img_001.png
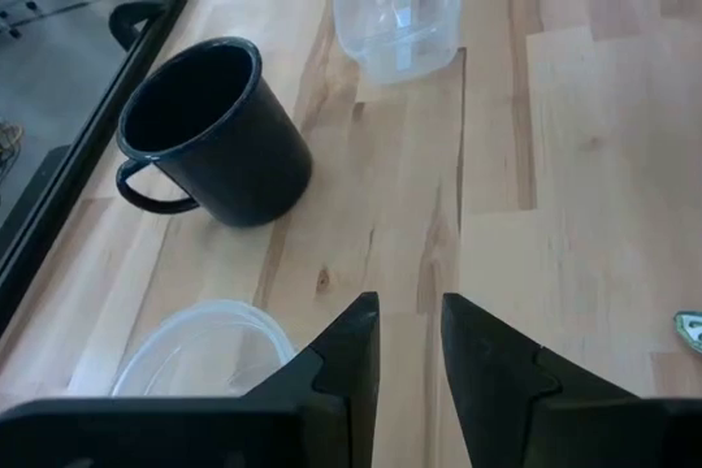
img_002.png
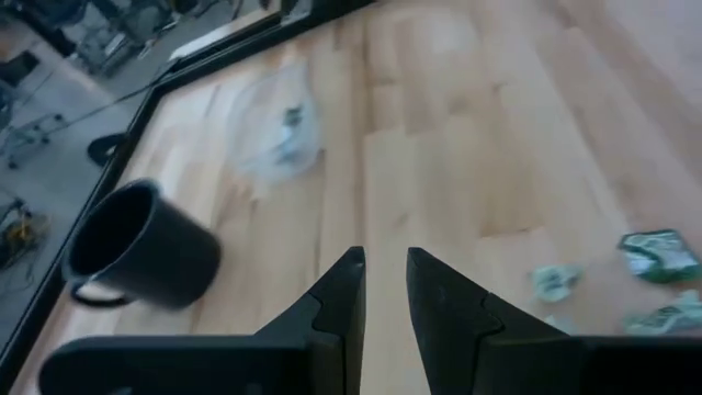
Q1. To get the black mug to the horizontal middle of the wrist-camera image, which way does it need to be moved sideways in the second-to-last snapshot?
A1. right

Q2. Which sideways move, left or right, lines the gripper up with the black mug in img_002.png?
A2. left

